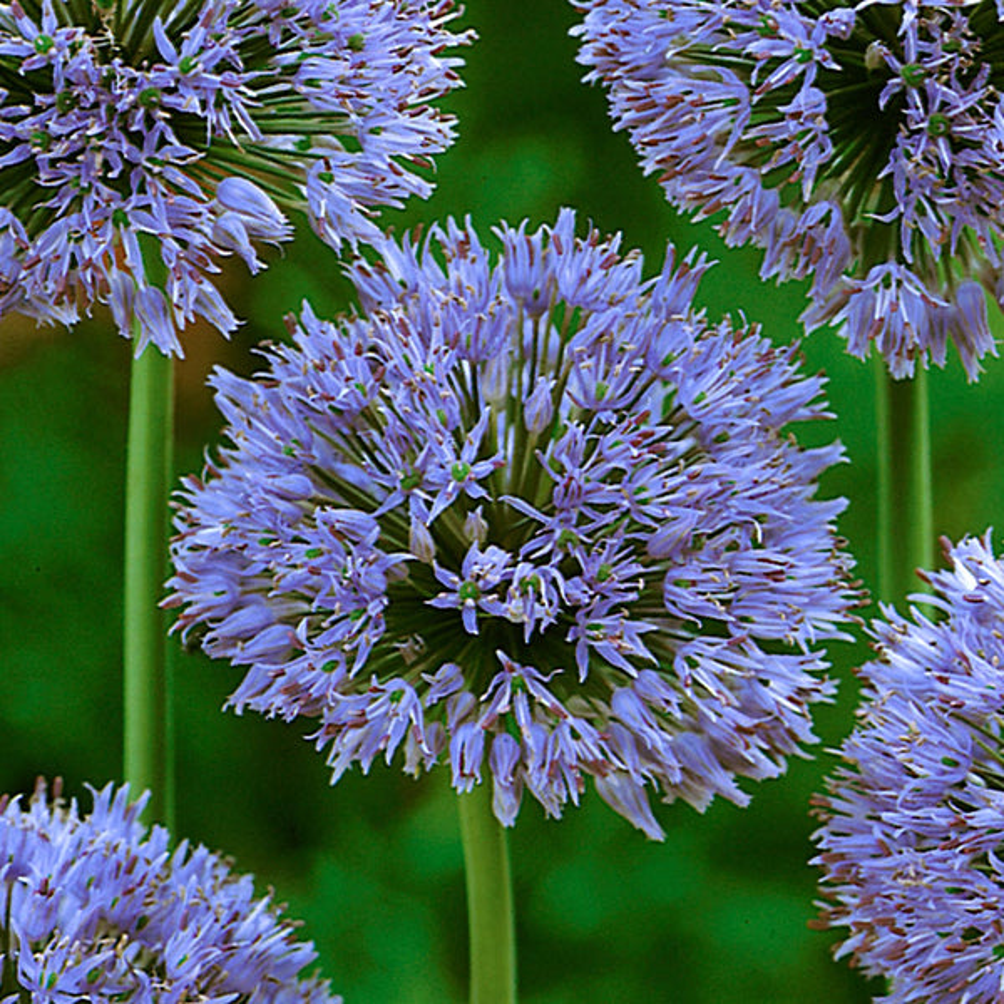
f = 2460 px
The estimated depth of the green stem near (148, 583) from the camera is 19.7 centimeters.
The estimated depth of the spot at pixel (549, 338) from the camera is 18.6 centimeters.
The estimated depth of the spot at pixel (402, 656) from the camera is 18.0 centimeters.
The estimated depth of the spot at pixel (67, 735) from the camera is 20.4 centimeters.
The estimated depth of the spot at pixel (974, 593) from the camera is 18.2 centimeters.
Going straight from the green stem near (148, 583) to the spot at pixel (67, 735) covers 1.7 centimeters.
